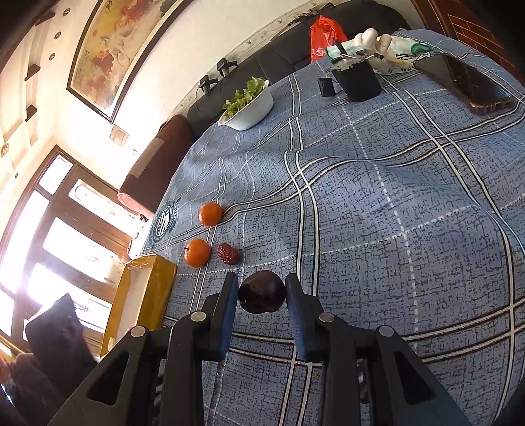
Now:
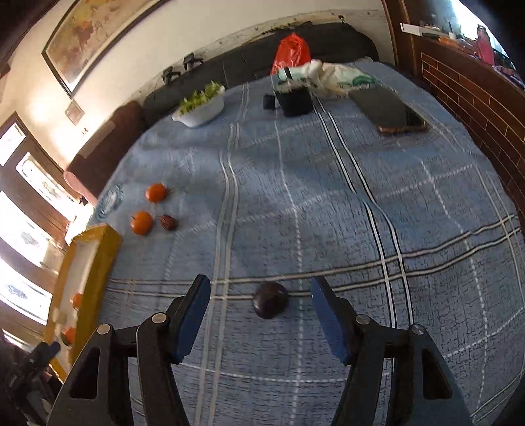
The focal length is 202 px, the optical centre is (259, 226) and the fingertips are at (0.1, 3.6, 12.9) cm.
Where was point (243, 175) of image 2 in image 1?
[322, 184]
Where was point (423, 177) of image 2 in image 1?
out of view
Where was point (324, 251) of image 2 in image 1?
[447, 298]
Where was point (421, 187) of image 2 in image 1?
out of view
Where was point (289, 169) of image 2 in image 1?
[387, 173]
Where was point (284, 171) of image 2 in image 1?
[383, 177]
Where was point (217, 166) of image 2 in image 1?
[283, 173]
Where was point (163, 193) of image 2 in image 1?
[219, 214]
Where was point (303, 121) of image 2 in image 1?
[378, 103]
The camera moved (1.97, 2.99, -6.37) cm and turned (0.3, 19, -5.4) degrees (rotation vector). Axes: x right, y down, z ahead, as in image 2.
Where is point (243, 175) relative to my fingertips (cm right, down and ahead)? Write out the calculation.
Same point in image 1: (322, 184)
Lens distortion: small
Corrected for the turn = (322, 184) rotated by (-0.3, -19, 5.4) degrees = (257, 190)
Disparity in y = 190 − 175 = 15 px
Pixels from centre = 190 − 226 = -36 px
Depth = (focal length × move down − pixels from centre × move ahead) / disparity = (202 × 2.99 − (-36) × (-6.37)) / 15 = (603.98 − 229.32) / 15 = 374.66 / 15 = 25.0 cm
Right of the camera ≈ -2.0 cm
Down from the camera ≈ -6.5 cm
From the fingertips = (right, down, depth) − fingertips = (-2.0, -6.5, 25.0) − (0.1, 3.6, 12.9) = (-2.1, -10.1, 12.1) cm
Is that point where the fingertips would close? no
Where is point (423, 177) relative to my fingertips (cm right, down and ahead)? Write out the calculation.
Same point in image 1: out of view, so can't triangulate
Depth by eye ≈ 14.6 cm
Right of the camera ≈ 16.2 cm
Down from the camera ≈ -4.9 cm
From the fingertips = (right, down, depth) − fingertips = (16.2, -4.9, 14.6) − (0.1, 3.6, 12.9) = (16.1, -8.5, 1.7) cm
Is that point where the fingertips would close? no
